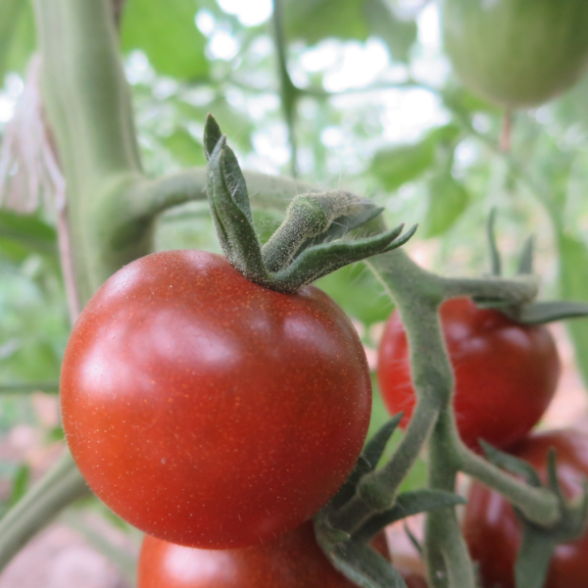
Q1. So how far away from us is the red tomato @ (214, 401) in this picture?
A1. 98 millimetres, roughly.

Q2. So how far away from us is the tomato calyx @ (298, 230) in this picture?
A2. 105 millimetres, roughly.

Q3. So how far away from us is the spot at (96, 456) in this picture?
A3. 102 millimetres, roughly.

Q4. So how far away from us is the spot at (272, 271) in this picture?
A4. 107 millimetres, roughly.

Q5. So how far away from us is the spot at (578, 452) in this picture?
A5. 154 millimetres, roughly.

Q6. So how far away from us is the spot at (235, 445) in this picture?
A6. 99 millimetres, roughly.

